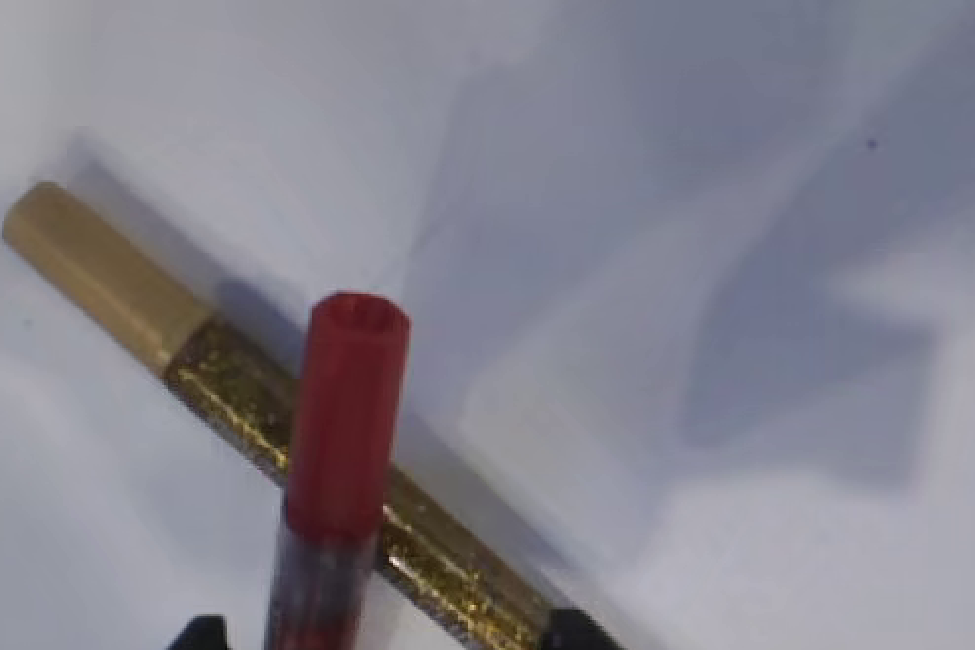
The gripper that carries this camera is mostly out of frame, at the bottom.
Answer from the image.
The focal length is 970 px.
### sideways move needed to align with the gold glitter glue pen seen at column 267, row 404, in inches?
0.6 in left

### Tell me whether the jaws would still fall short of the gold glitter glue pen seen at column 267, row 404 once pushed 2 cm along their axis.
Yep

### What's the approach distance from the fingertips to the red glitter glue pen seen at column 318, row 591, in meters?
Around 0.019 m

